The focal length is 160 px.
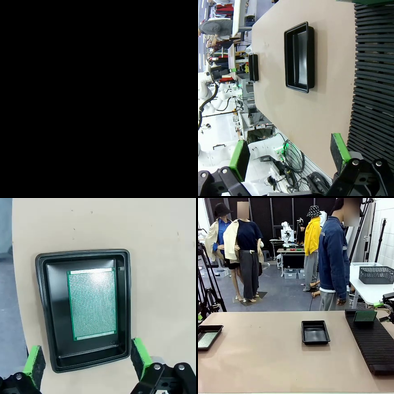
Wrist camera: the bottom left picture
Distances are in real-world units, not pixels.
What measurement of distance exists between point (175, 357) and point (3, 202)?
0.845 meters

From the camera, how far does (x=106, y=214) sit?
250 mm

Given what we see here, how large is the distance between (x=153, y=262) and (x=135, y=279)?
0.052 m

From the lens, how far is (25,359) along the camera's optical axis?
1.114 meters

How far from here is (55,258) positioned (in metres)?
0.212

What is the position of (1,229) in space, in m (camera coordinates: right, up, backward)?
(-0.404, 0.286, -0.565)

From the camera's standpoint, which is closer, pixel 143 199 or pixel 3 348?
pixel 143 199

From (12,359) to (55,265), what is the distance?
1.169m

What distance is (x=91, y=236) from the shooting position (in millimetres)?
250

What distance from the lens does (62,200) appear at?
224 millimetres

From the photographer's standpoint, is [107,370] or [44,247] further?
[107,370]

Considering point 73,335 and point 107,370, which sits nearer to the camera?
point 73,335

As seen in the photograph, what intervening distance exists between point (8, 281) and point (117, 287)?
94.8cm

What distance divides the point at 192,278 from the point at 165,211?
165 mm

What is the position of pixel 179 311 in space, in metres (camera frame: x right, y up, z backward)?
(0.185, -0.035, -0.339)

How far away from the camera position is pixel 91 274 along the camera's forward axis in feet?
0.854

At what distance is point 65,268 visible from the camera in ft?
0.806

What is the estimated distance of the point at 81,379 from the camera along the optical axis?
11.55 inches

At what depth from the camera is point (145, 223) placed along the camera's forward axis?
27.5 centimetres

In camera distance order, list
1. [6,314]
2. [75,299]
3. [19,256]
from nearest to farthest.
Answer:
[19,256], [75,299], [6,314]

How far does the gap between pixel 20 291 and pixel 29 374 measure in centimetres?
16.7

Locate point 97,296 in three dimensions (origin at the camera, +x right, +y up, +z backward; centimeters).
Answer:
(0.0, 0.0, -27.0)

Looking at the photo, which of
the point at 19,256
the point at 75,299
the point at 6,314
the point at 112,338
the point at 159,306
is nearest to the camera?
the point at 19,256
